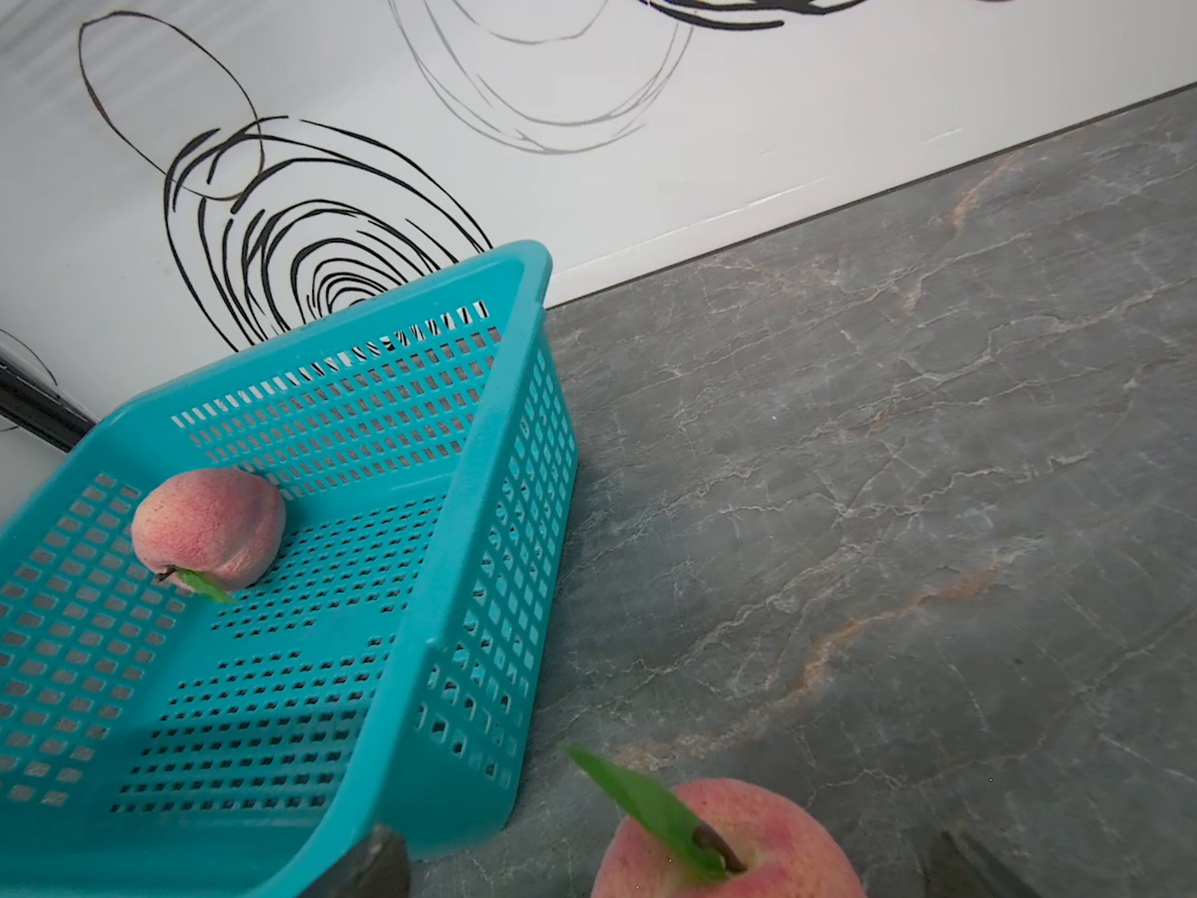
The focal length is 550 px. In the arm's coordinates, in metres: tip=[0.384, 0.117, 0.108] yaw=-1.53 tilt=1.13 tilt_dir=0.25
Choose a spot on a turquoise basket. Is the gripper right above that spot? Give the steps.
Turquoise basket: at (157, 748)
Where the gripper would land: (760, 830)
Error right in the picture ≈ -0.362 m
Error up in the picture ≈ 0.050 m
Picture right, in the arm's axes = (cos(yaw), sin(yaw)) = (cos(-1.53), sin(-1.53)) = (0.041, -0.999)
Picture up, in the arm's axes = (-sin(yaw), cos(yaw)) = (0.999, 0.041)
Move = error right · picture right + error up · picture up = -0.362 · (0.041, -0.999) + 0.050 · (0.999, 0.041) = (0.035, 0.364) m
Goal = tip + move = (0.384, 0.117) + (0.035, 0.364) = (0.419, 0.481) m
Distance to move = √(0.035² + 0.364²) = 0.366 m
Lined up (within 0.02 m)? 0.366 ≥ 0.02, so no
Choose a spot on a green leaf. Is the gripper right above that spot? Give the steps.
Green leaf: at (195, 579)
Where the gripper would land: (760, 830)
Error right in the picture ≈ -0.344 m
Error up in the picture ≈ 0.131 m
Picture right, in the arm's axes = (cos(yaw), sin(yaw)) = (cos(-1.53), sin(-1.53)) = (0.041, -0.999)
Picture up, in the arm's axes = (-sin(yaw), cos(yaw)) = (0.999, 0.041)
Move = error right · picture right + error up · picture up = -0.344 · (0.041, -0.999) + 0.131 · (0.999, 0.041) = (0.117, 0.349) m
Goal = tip + move = (0.384, 0.117) + (0.117, 0.349) = (0.501, 0.466) m
Distance to move = √(0.117² + 0.349²) = 0.368 m
Lined up (within 0.02 m)? 0.368 ≥ 0.02, so no
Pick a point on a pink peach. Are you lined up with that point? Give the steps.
Pink peach: at (211, 518)
Where the gripper would land: (760, 830)
Error right in the picture ≈ -0.325 m
Error up in the picture ≈ 0.158 m
Picture right, in the arm's axes = (cos(yaw), sin(yaw)) = (cos(-1.53), sin(-1.53)) = (0.041, -0.999)
Picture up, in the arm's axes = (-sin(yaw), cos(yaw)) = (0.999, 0.041)
Move = error right · picture right + error up · picture up = -0.325 · (0.041, -0.999) + 0.158 · (0.999, 0.041) = (0.145, 0.331) m
Goal = tip + move = (0.384, 0.117) + (0.145, 0.331) = (0.529, 0.448) m
Distance to move = √(0.145² + 0.331²) = 0.361 m
Lined up (within 0.02 m)? 0.361 ≥ 0.02, so no
